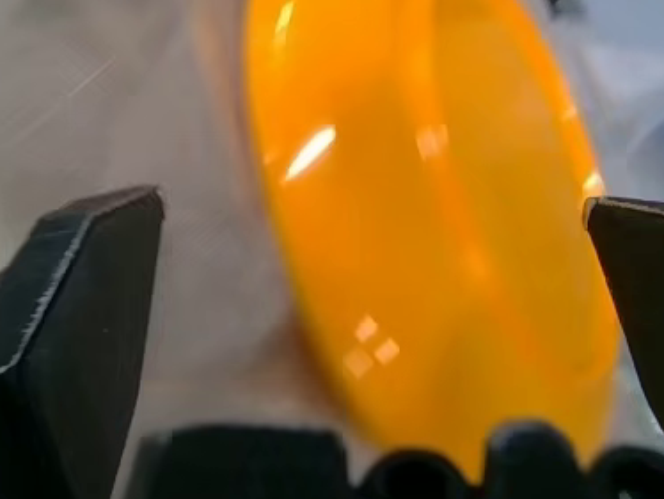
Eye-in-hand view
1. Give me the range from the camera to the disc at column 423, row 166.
~0.151 m
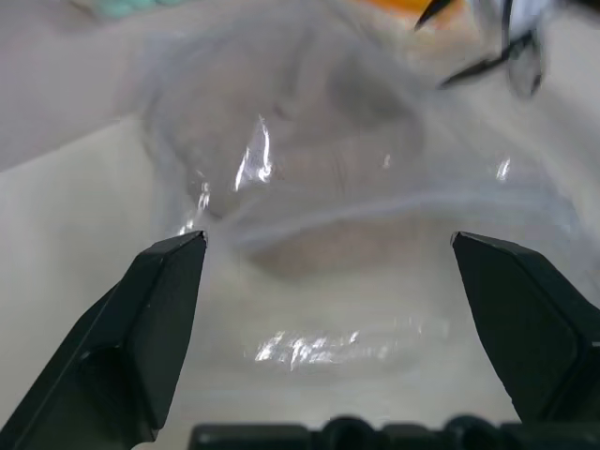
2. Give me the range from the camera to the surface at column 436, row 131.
~0.337 m
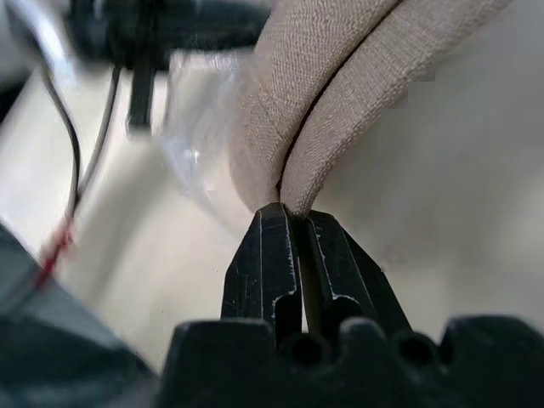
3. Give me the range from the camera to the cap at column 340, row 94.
~0.076 m
